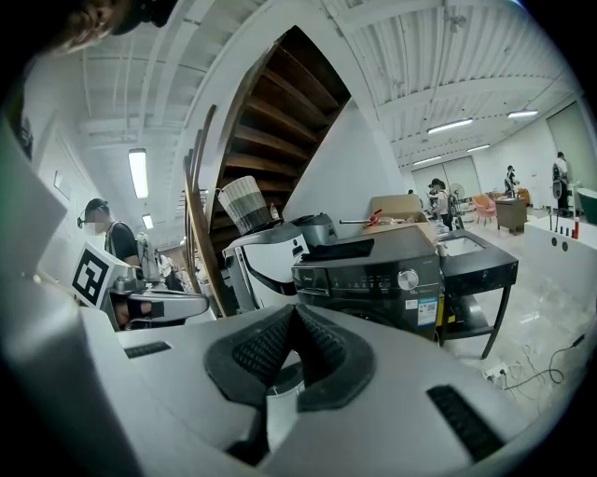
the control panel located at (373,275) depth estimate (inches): 17
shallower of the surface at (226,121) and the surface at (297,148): surface at (226,121)
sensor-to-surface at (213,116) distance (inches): 39
